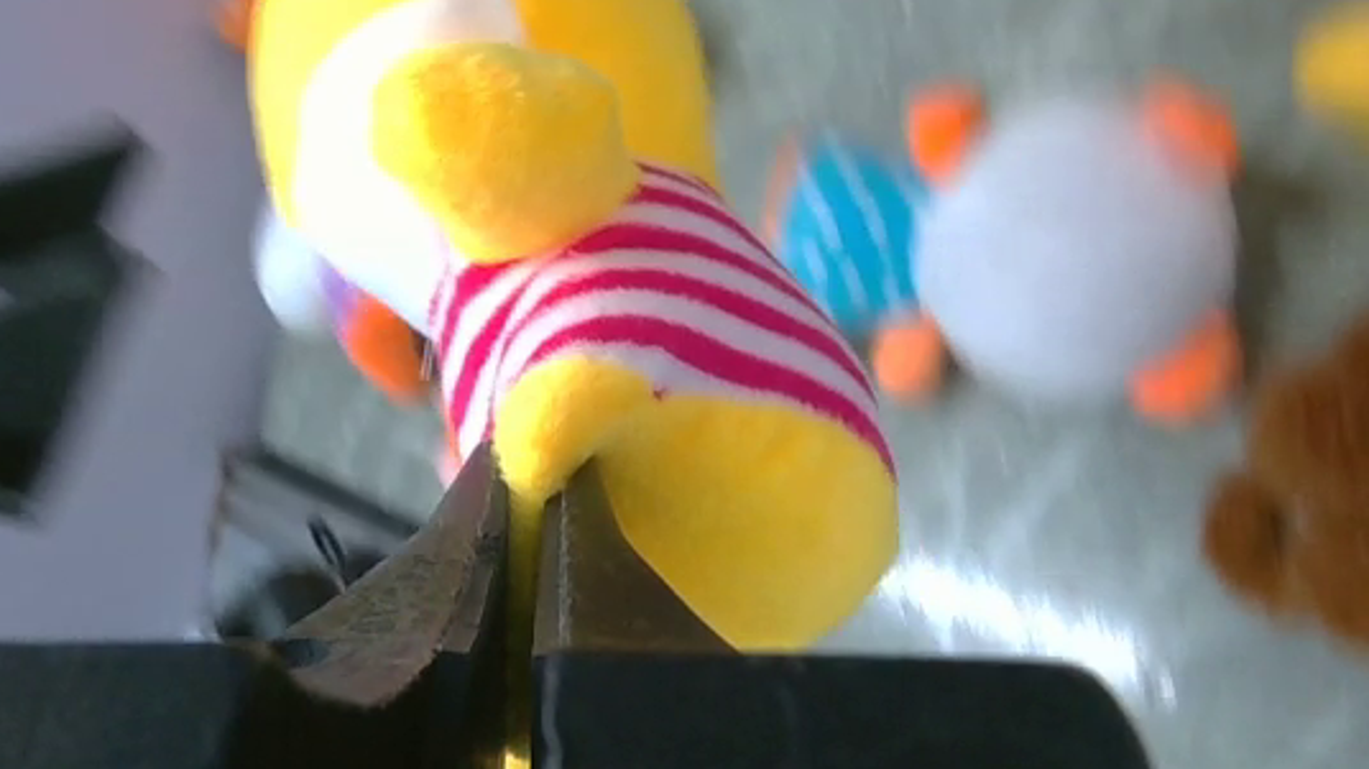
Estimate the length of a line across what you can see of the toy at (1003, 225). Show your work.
Real size: about 10.7 cm
Edge pixels: (1001, 117), (1007, 390)
Size in pixels = sqrt((1007 - 1001)^2 + (390 - 117)^2) = 273 px
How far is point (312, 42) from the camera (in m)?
0.18
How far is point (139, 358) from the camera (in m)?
0.80
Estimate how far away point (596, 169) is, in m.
0.15
